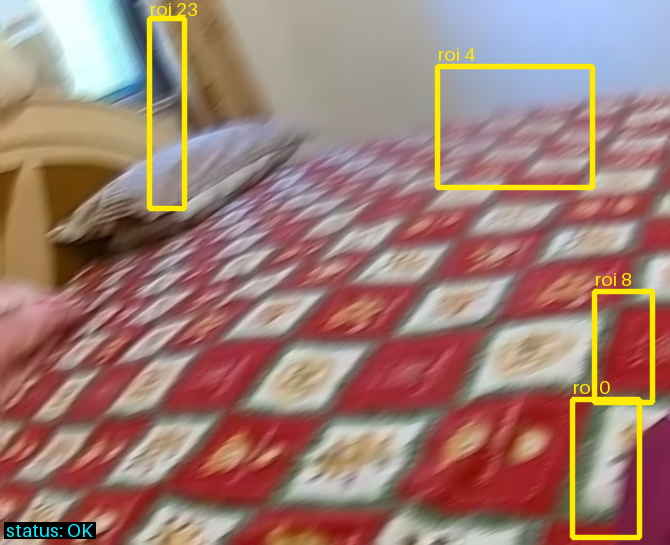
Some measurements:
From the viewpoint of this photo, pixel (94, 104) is 1583 millimetres away.
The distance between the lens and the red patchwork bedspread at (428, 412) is 385 millimetres.
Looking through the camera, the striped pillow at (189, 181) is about 1376 millimetres away.
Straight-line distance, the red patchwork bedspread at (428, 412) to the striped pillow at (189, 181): 1108 millimetres.
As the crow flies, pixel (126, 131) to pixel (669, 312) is 1584 millimetres.
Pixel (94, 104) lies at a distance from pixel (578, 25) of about 1481 millimetres.
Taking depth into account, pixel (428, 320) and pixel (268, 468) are 184 millimetres apart.
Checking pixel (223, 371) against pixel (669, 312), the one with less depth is pixel (669, 312).
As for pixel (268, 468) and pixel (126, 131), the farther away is pixel (126, 131).
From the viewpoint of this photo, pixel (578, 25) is 1868 millimetres away.
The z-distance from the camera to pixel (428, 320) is 506 millimetres.
